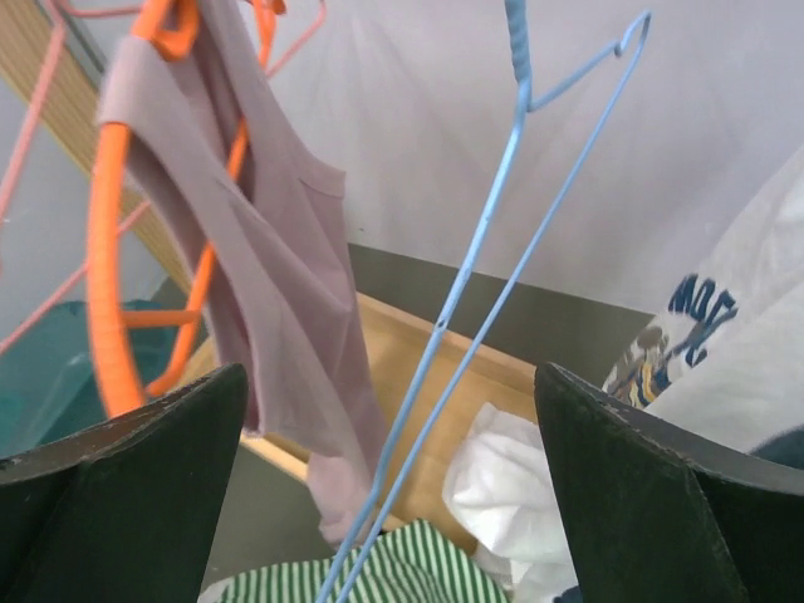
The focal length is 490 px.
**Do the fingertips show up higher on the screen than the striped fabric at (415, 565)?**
yes

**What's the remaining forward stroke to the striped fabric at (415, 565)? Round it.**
about 2 cm

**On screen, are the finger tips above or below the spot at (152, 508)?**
above

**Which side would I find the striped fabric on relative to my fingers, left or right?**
right

